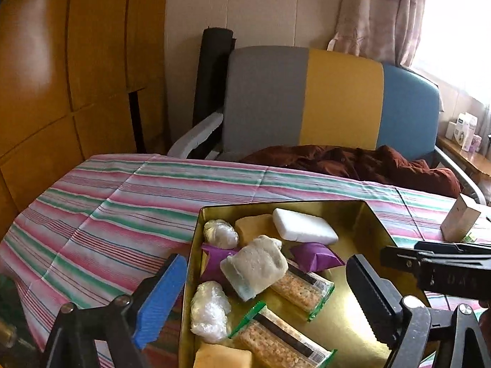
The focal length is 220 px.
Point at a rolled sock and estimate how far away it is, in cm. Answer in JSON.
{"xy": [254, 265], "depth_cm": 23.4}
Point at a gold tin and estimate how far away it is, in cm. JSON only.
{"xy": [376, 226], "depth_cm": 31.0}
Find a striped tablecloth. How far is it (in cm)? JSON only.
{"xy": [117, 215], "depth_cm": 36.2}
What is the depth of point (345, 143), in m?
0.949
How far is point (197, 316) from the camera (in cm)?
19.2
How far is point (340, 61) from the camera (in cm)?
83.3
